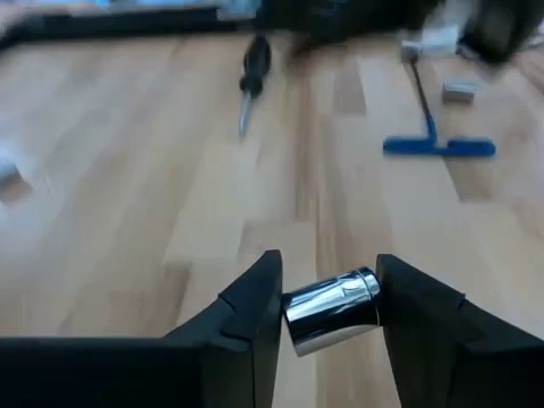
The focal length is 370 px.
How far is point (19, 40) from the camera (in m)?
0.494
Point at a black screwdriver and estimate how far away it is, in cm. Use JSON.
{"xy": [251, 74], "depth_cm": 34.4}
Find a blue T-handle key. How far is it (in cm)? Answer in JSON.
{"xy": [432, 145], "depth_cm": 27.1}
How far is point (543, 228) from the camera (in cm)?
20.9
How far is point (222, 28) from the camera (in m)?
0.477
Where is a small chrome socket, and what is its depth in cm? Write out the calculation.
Location: (333, 308)
Opposite edges: (288, 327), (379, 294)
Size in pixels = √((379 − 288)² + (327 − 294)²) = 97 px
Actual size ≈ 2.4 cm
Distance from the camera = focal length × actual size ÷ size in pixels = 370 × 2.4 ÷ 97 = 9.2 cm
